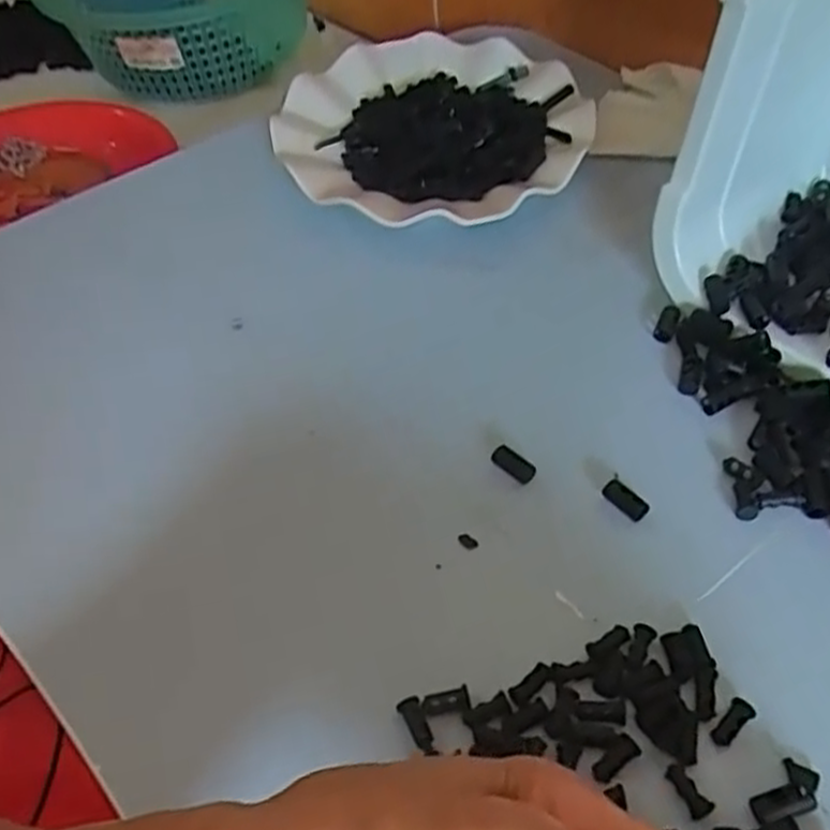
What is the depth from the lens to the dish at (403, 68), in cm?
47.1
